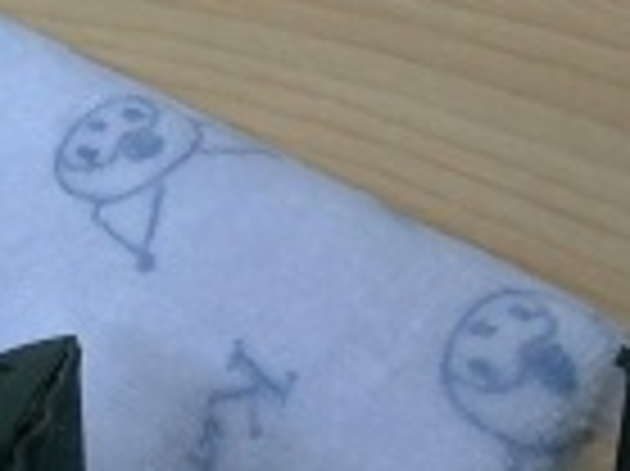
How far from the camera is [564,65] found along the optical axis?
16.9 centimetres

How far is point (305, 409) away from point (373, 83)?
7.8 centimetres

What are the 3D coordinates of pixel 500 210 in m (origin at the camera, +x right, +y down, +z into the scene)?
(0.028, -0.003, 0.153)

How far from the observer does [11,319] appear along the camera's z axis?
0.119 m

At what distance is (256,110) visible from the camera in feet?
0.551

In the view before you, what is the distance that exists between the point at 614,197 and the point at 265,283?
6.4 cm

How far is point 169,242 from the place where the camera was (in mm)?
121

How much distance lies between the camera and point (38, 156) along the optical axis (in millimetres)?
132

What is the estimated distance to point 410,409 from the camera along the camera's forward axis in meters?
0.104

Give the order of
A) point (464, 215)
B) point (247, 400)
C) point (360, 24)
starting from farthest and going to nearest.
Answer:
1. point (360, 24)
2. point (464, 215)
3. point (247, 400)

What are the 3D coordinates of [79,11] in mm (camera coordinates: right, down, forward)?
(-44, -41, 185)

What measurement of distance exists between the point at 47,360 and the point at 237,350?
2.9 centimetres

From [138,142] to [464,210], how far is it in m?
0.052

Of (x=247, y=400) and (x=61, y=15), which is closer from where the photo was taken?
(x=247, y=400)

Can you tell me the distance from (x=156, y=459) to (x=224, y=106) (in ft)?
0.254

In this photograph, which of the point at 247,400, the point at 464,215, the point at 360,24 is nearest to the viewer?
the point at 247,400

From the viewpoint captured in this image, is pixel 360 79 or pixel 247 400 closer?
pixel 247 400

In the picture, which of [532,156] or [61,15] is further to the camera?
[61,15]

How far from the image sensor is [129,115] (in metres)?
0.135

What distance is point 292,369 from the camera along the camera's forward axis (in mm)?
109

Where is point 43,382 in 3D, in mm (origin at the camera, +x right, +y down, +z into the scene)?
(-23, 13, 82)

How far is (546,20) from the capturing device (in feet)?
0.574

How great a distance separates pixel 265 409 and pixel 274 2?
97mm
